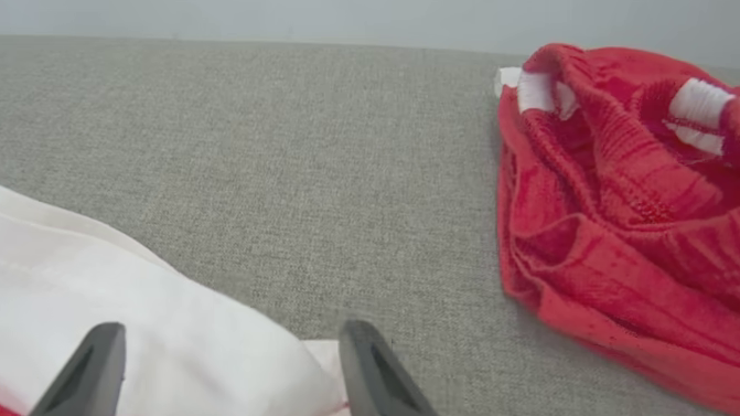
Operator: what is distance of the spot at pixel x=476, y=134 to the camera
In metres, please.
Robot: 0.247 m
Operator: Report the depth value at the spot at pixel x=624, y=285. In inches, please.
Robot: 6.1 in
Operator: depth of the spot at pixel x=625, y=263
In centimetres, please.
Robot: 15.5 cm
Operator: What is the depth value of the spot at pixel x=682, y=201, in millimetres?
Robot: 167 mm
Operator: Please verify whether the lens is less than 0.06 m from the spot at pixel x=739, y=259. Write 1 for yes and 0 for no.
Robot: 0
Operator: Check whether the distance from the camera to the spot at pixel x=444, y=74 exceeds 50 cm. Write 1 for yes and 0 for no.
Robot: 0
